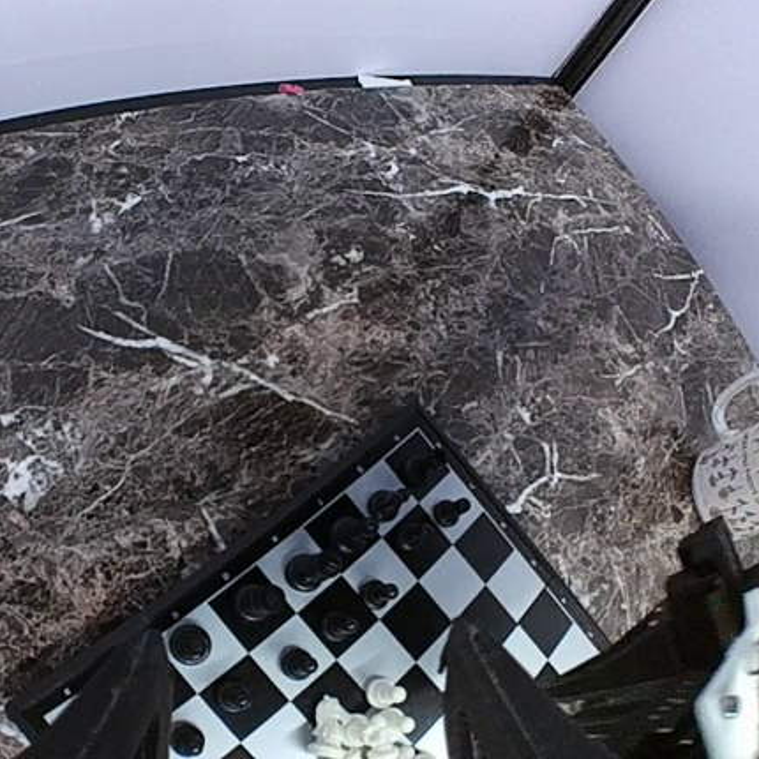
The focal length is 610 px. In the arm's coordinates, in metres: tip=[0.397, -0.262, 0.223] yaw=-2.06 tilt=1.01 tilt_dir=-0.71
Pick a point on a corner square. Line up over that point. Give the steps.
Corner square: pixel (417, 622)
Going straight down, the gripper lands at: (164, 664)
Gap right in the picture ≈ 0.128 m
Gap up in the picture ≈ 0.023 m
Picture right, in the arm's axes = (cos(yaw), sin(yaw)) = (cos(-2.06), sin(-2.06)) = (-0.470, -0.883)
Picture up, in the arm's axes = (-sin(yaw), cos(yaw)) = (0.883, -0.470)
Move = gap right * picture right + gap up * picture up = 0.128 * (-0.470, -0.883) + 0.023 * (0.883, -0.470) = (-0.040, -0.124) m
Goal = tip + move = (0.397, -0.262) + (-0.040, -0.124) = (0.357, -0.386) m
Distance to move = sqrt((-0.040)^2 + (-0.124)^2) = 0.130 m
Lined up to begin with (within 0.02 m)? 0.130 >= 0.02, so no
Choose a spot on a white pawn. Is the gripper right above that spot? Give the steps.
White pawn: pixel (382, 692)
Going straight down, the gripper lands at: (164, 664)
Gap right in the picture ≈ 0.104 m
Gap up in the picture ≈ -0.014 m
Picture right, in the arm's axes = (cos(yaw), sin(yaw)) = (cos(-2.06), sin(-2.06)) = (-0.470, -0.883)
Picture up, in the arm's axes = (-sin(yaw), cos(yaw)) = (0.883, -0.470)
Move = gap right * picture right + gap up * picture up = 0.104 * (-0.470, -0.883) + (-0.014) * (0.883, -0.470) = (-0.061, -0.085) m
Goal = tip + move = (0.397, -0.262) + (-0.061, -0.085) = (0.336, -0.347) m
Distance to move = sqrt((-0.061)^2 + (-0.085)^2) = 0.105 m
Lined up (within 0.02 m)? 0.105 >= 0.02, so no
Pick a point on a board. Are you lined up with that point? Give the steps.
Board: pixel (479, 563)
Going straight down, the gripper lands at: (164, 664)
Gap right in the picture ≈ 0.171 m
Gap up in the picture ≈ 0.055 m
Picture right, in the arm's axes = (cos(yaw), sin(yaw)) = (cos(-2.06), sin(-2.06)) = (-0.470, -0.883)
Picture up, in the arm's axes = (-sin(yaw), cos(yaw)) = (0.883, -0.470)
Move = gap right * picture right + gap up * picture up = 0.171 * (-0.470, -0.883) + 0.055 * (0.883, -0.470) = (-0.032, -0.177) m
Goal = tip + move = (0.397, -0.262) + (-0.032, -0.177) = (0.365, -0.439) m
Distance to move = sqrt((-0.032)^2 + (-0.177)^2) = 0.180 m
Lined up (within 0.02 m)? 0.180 >= 0.02, so no
